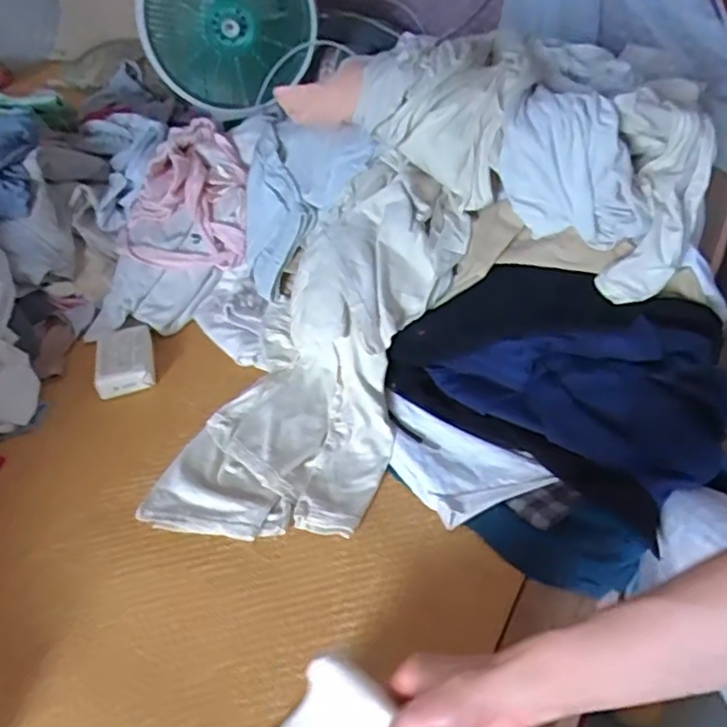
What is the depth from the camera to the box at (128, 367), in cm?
83.9
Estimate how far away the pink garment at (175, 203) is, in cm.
94.1
